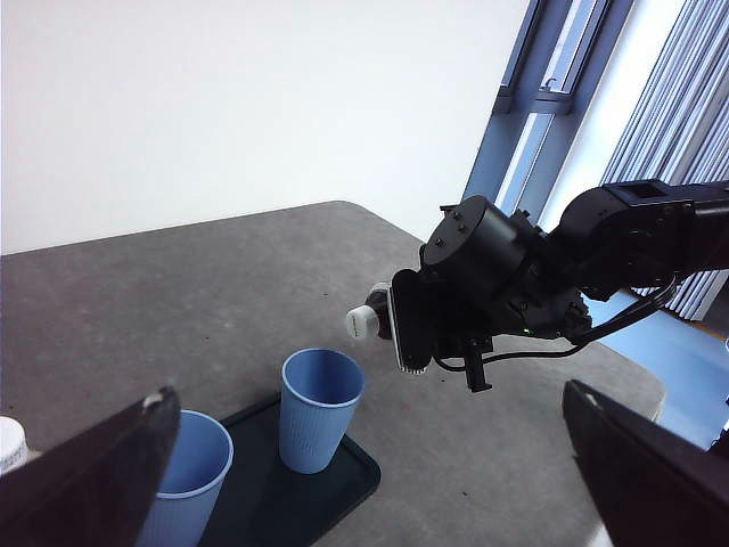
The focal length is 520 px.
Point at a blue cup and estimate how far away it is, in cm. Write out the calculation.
Location: (322, 390)
Edges: (317, 470), (325, 349)
Apparent size = √((325 - 317)² + (470 - 349)²) = 121 px
Physical size ≈ 12.4 cm
Distance = focal length × physical size / apparent size = 520 × 12.4 / 121 = 53.3 cm
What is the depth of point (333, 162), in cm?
117.1
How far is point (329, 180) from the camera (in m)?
1.193
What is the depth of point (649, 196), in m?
0.344
